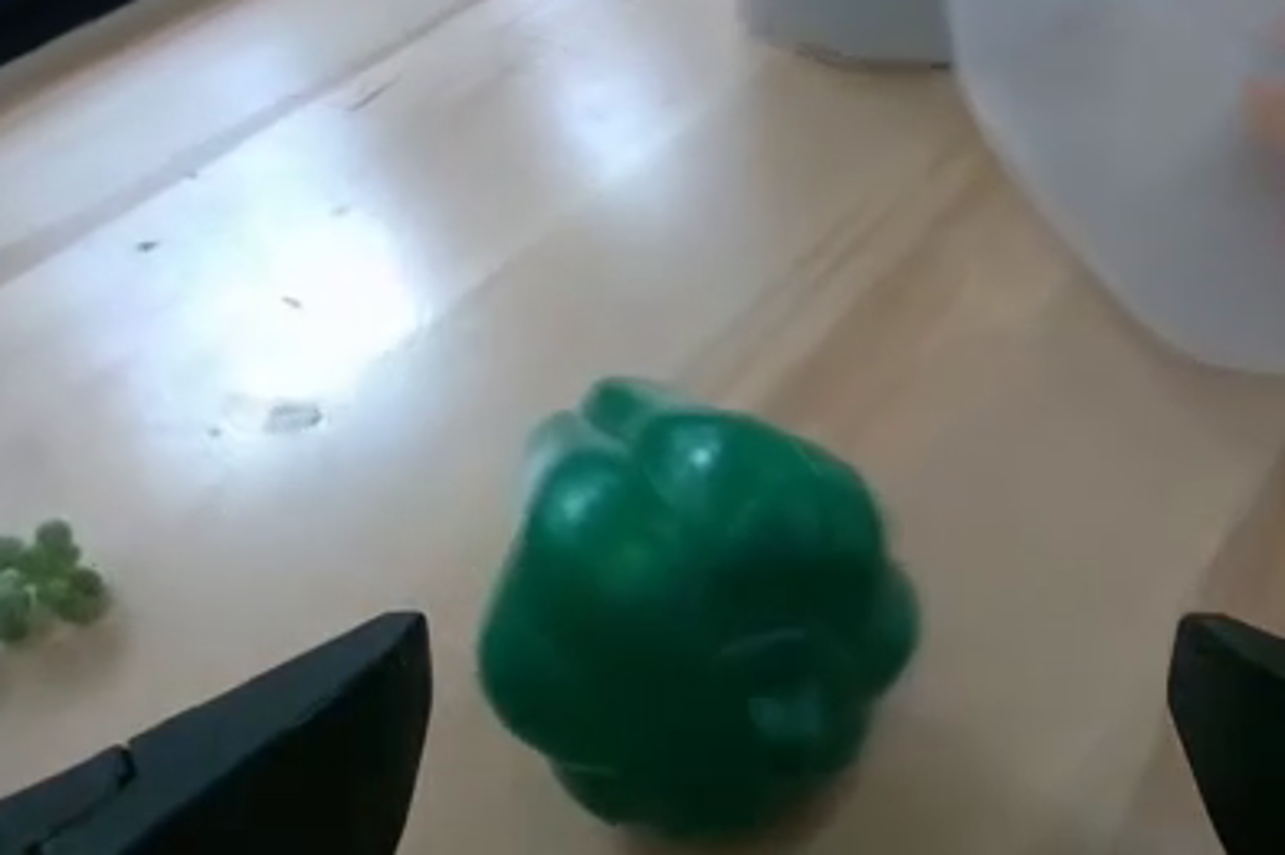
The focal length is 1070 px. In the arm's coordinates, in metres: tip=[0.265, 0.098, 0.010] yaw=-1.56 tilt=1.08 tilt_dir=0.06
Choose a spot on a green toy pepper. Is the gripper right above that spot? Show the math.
Green toy pepper: pixel (696, 624)
Spot straight below the gripper: (825, 669)
Gap right in the picture: about -0.012 m
Gap up in the picture: about 0.000 m
Picture right, in the arm's axes = (cos(yaw), sin(yaw)) = (cos(-1.56), sin(-1.56)) = (0.011, -1.000)
Picture up, in the arm's axes = (-sin(yaw), cos(yaw)) = (1.000, 0.011)
Move = gap right * picture right + gap up * picture up = -0.012 * (0.011, -1.000) + 0.000 * (1.000, 0.011) = (0.000, 0.012) m
New position = tip + move = (0.265, 0.098) + (0.000, 0.012) = (0.265, 0.110) m
Length of the move = sqrt(0.000^2 + 0.012^2) = 0.012 m
Lined up (within 0.02 m)? 0.012 < 0.02, so yes
